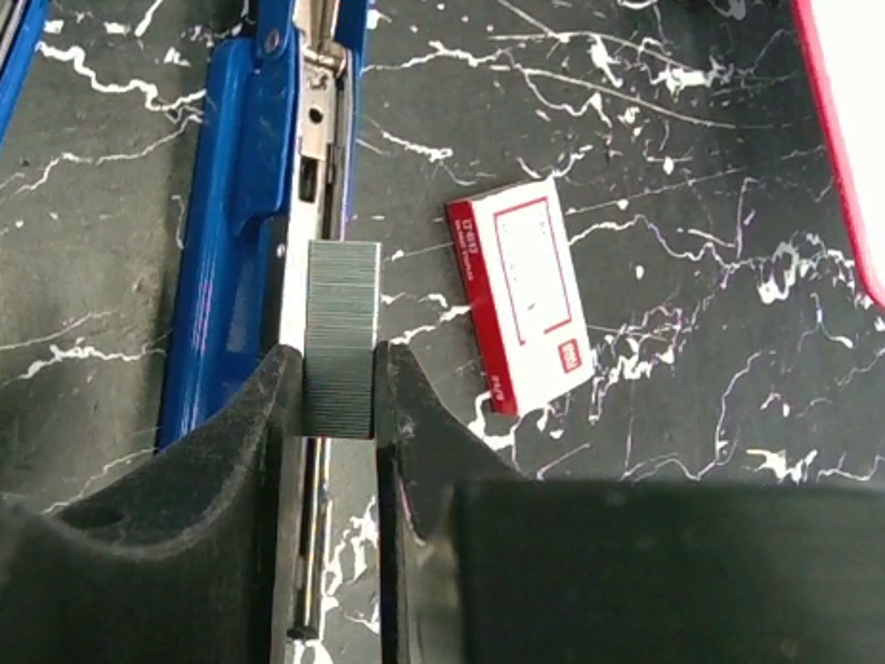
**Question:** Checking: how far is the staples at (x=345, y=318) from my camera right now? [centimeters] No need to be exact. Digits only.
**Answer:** 15

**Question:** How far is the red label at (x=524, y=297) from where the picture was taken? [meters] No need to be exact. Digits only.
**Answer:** 0.26

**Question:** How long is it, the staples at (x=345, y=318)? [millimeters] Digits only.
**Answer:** 34

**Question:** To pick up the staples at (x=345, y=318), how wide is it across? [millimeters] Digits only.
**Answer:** 13

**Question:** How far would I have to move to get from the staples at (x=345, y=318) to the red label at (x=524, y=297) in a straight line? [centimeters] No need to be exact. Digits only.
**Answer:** 12

